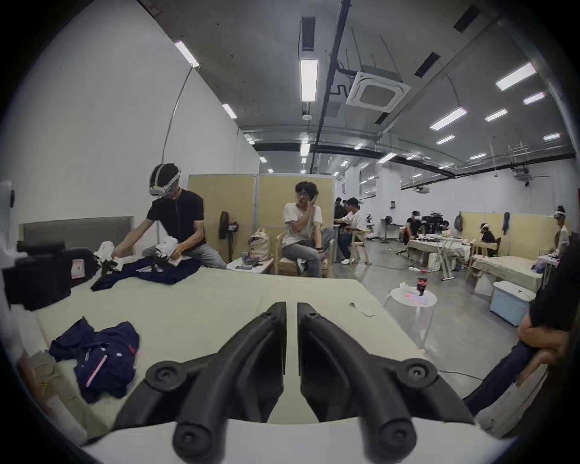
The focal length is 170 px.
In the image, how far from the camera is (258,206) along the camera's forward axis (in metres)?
2.170

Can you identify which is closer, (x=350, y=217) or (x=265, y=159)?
(x=350, y=217)

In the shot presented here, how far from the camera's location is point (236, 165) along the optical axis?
3998mm

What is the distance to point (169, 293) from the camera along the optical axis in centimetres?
70.6

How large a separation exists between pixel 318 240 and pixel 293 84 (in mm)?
5494

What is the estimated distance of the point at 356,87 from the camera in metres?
2.228

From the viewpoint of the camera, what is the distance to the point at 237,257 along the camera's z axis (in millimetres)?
2135

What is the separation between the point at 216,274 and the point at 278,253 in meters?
0.744

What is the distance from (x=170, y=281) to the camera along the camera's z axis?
826 millimetres

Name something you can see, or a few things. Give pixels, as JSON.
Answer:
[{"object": "shirt", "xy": [101, 355]}]

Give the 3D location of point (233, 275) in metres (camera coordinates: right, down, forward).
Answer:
(-0.386, 0.292, 1.106)

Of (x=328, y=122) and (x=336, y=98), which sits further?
(x=328, y=122)

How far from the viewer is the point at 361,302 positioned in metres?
0.797

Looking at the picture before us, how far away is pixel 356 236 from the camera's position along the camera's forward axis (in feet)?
10.651

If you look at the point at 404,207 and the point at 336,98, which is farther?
the point at 404,207

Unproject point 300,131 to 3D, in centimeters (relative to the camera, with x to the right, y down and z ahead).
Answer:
(44.7, -441.8, 670.1)

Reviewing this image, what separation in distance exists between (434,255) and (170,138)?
4.839 meters

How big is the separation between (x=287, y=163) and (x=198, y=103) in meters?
5.242
